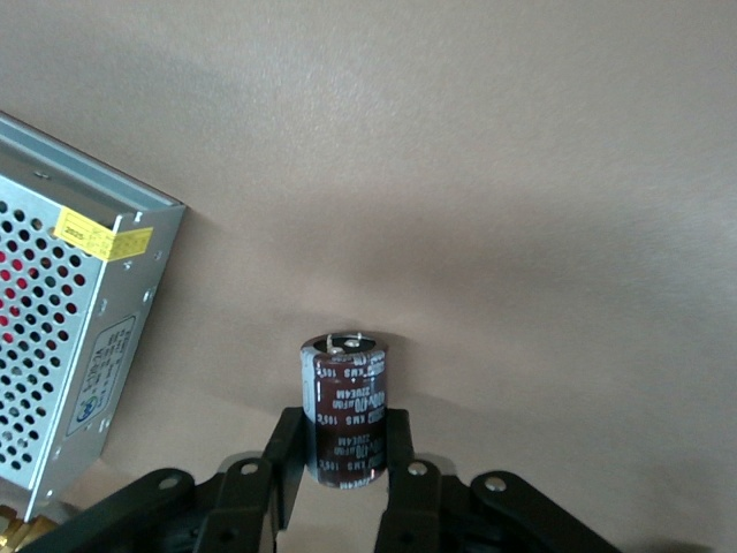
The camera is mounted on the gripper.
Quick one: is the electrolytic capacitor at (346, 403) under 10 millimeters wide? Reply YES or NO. NO
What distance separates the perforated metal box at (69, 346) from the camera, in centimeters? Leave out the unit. 14.8
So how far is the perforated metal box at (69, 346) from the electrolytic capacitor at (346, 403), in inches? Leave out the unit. 3.7
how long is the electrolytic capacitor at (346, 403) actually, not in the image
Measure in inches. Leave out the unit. 2.0
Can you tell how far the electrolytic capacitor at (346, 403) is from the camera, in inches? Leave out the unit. 5.6
